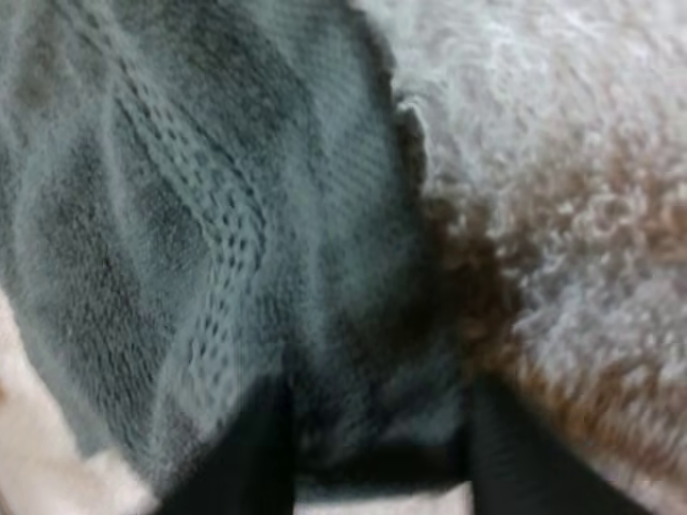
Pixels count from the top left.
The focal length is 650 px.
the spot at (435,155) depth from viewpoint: 11.6 cm
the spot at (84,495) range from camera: 36.2 cm
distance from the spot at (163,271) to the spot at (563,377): 9.9 cm
